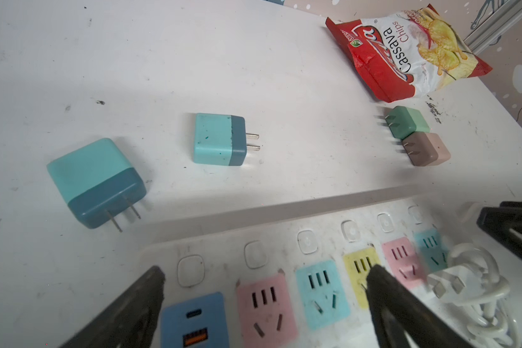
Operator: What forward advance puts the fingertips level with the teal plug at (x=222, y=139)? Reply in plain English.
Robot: Counting only the direction the gripper points, the teal plug at (x=222, y=139) is ahead of the jaw tips by 4.3 in.
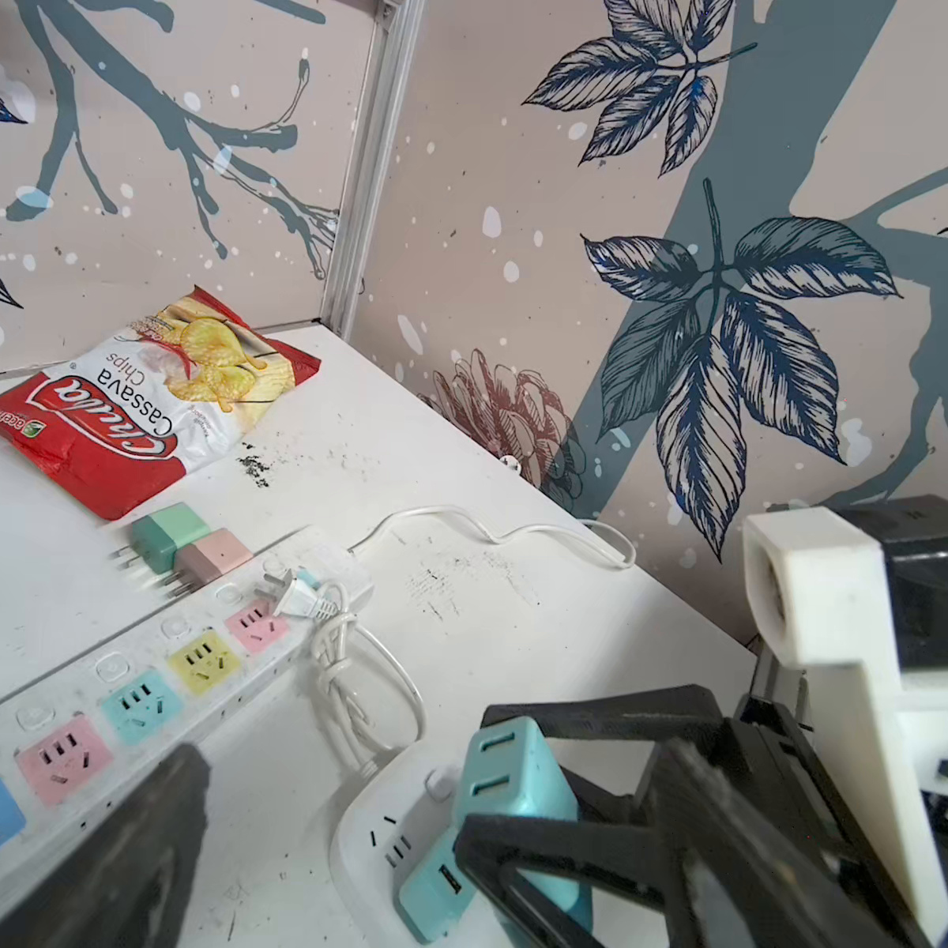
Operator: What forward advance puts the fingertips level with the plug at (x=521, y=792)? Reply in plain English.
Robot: Counting only the direction the gripper points, the plug at (x=521, y=792) is ahead of the jaw tips by 1.4 in.
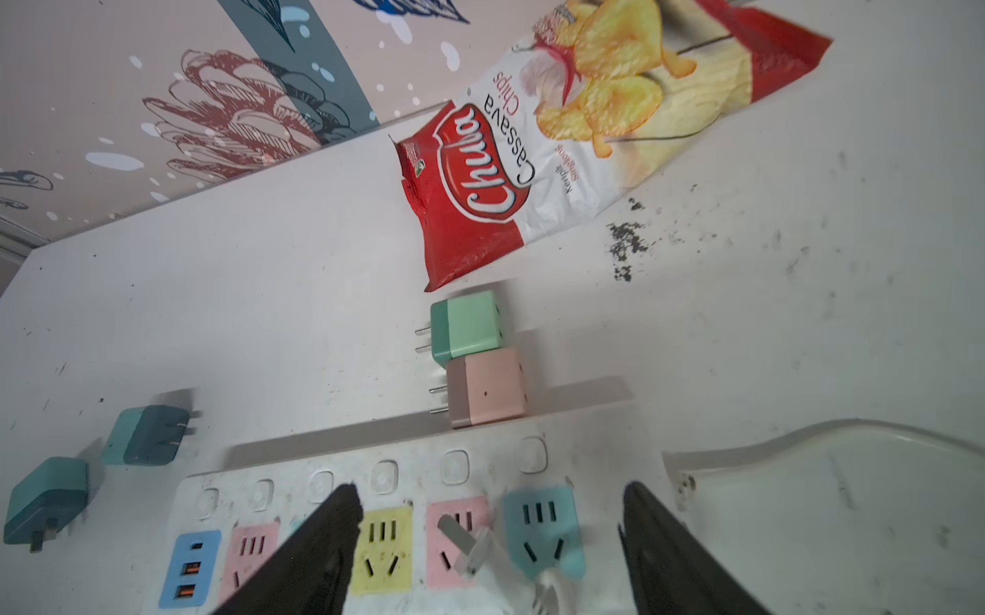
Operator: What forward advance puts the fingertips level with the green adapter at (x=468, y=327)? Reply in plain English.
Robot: Counting only the direction the gripper points, the green adapter at (x=468, y=327) is ahead of the jaw tips by 5.2 in.
